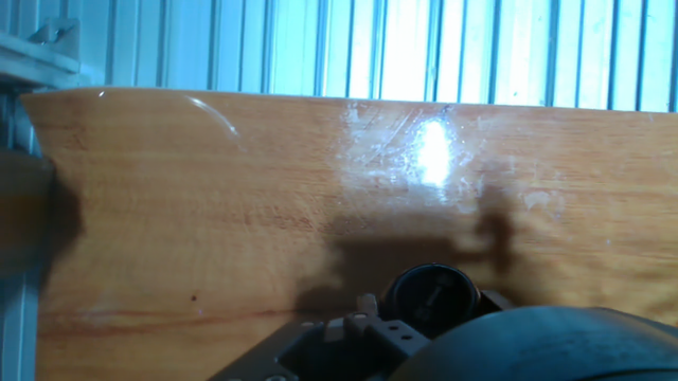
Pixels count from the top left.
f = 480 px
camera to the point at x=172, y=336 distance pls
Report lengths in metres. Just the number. 0.407
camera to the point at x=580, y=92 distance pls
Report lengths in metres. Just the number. 0.379
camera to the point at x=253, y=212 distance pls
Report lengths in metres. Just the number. 0.400
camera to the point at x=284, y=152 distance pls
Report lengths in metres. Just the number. 0.397
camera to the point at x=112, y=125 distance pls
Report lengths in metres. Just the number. 0.408
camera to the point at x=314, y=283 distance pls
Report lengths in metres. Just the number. 0.396
